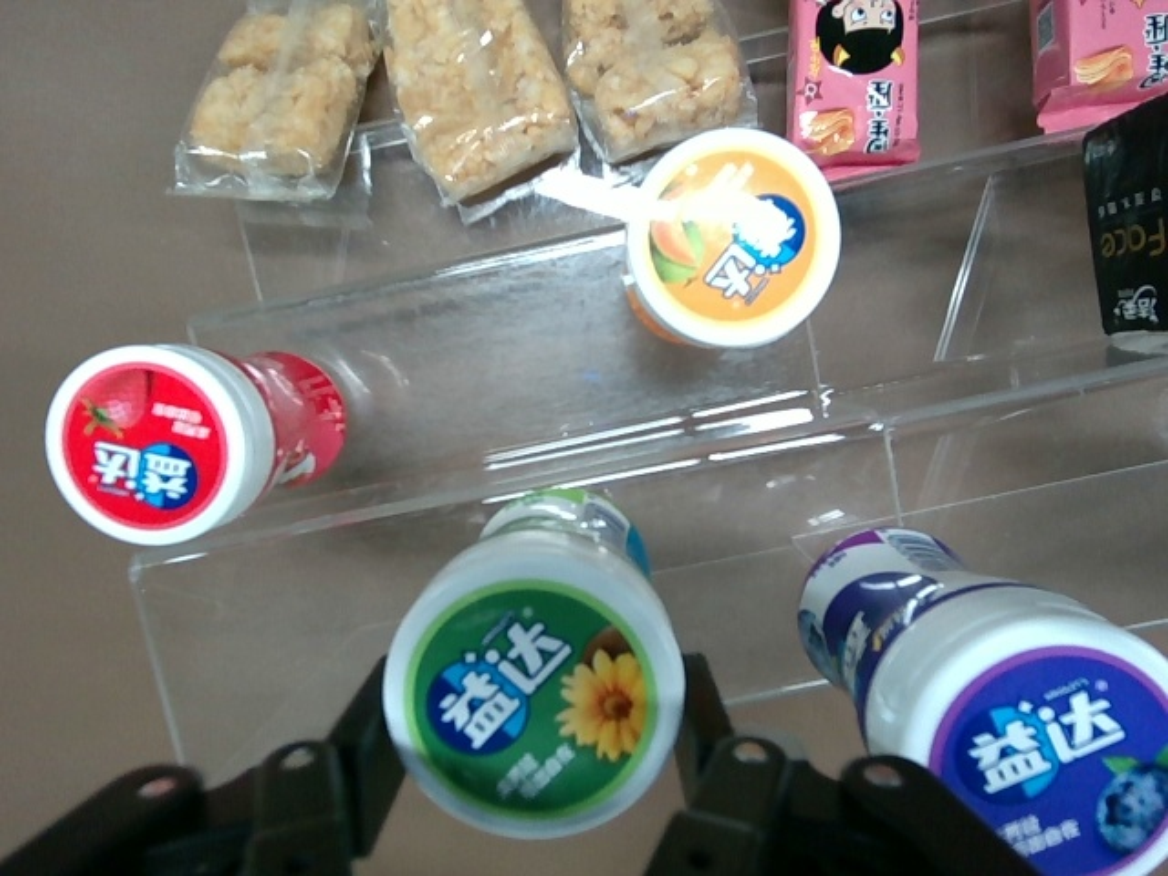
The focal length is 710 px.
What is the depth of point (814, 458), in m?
0.351
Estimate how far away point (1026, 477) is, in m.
0.350
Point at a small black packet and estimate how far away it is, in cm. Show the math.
Pixel: (1125, 150)
Edge pixels: (1125, 114), (1125, 331)
Apparent size = 331 - 114 = 217 px
True size ≈ 6.9 cm
Distance from the camera = focal length · true size / apparent size = 710 · 6.9 / 217 = 22.6 cm
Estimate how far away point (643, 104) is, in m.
0.281
